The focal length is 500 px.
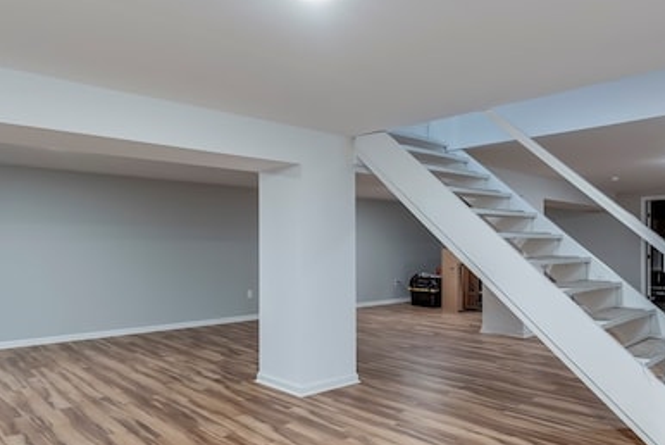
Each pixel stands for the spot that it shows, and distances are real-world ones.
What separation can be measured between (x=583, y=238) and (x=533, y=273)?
623 centimetres

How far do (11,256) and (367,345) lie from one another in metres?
4.16

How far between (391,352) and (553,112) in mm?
2945

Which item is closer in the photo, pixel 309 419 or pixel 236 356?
pixel 309 419

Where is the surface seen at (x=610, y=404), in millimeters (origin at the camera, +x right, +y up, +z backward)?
(1626, -1061, -2756)

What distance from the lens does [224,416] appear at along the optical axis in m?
3.47

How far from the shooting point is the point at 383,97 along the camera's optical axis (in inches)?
119

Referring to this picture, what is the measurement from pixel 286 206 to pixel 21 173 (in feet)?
12.3

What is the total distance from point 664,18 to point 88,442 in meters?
3.65

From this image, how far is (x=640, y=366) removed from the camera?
8.63ft

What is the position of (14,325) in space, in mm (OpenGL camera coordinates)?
(-3565, -1176, -5944)

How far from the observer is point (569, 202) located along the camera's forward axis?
6.87 metres

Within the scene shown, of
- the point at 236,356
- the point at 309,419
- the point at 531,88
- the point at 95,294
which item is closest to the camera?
the point at 531,88

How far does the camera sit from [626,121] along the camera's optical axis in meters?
3.48

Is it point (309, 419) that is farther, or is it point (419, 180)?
point (419, 180)

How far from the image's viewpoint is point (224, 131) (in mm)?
3478

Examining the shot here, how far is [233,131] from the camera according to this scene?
353cm

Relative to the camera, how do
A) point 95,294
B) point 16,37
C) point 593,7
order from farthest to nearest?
point 95,294 > point 16,37 > point 593,7

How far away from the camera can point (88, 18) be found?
2.06 meters

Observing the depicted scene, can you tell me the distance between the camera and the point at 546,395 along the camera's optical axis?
3763 mm

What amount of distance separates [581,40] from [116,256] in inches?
239

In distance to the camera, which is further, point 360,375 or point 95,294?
point 95,294

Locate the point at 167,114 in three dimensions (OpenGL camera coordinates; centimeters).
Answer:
(-99, 65, -320)
